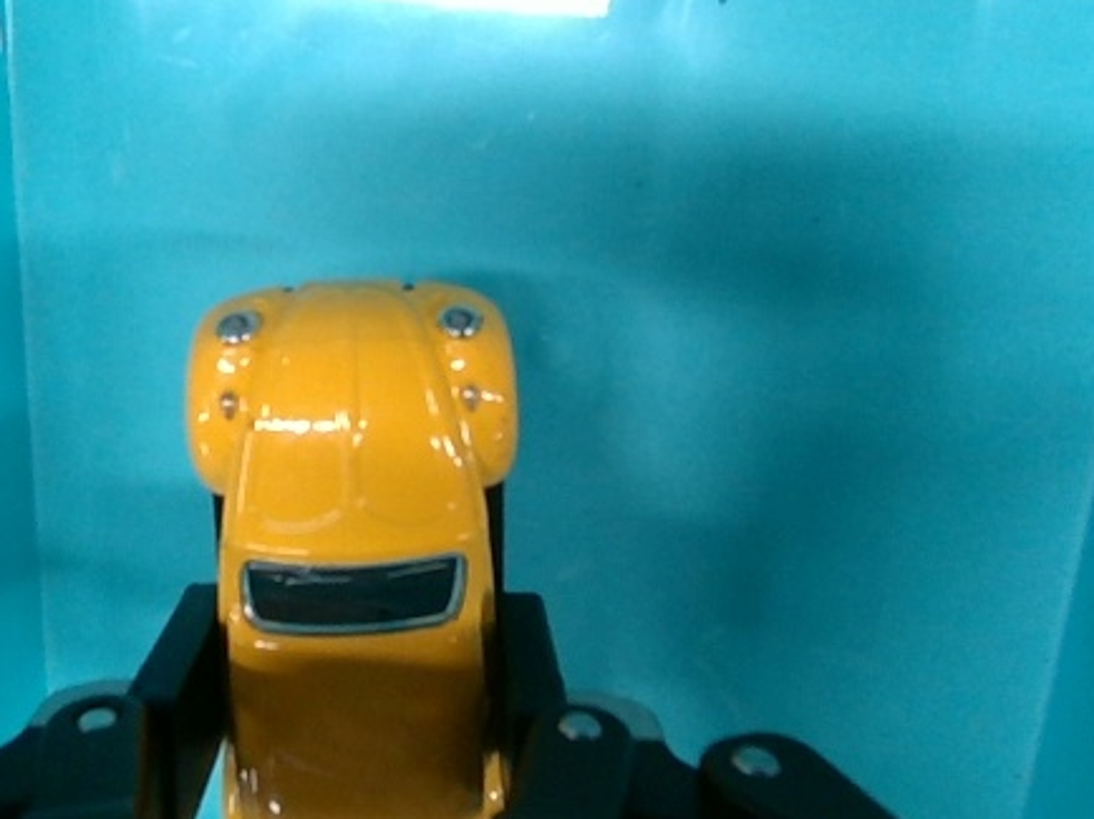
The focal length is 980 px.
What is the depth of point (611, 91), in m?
0.187
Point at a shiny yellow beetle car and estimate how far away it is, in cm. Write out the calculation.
Position in the image: (351, 406)
Edges: (220, 592), (492, 592)
Size in pixels = 492 - 220 = 272 px
True size ≈ 3.7 cm
Distance from the camera = focal length × true size / size in pixels = 980 × 3.7 / 272 = 13.3 cm
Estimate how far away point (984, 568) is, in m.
0.201
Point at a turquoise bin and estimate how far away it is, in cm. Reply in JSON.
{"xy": [765, 36], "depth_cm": 18.2}
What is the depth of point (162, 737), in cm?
12.4
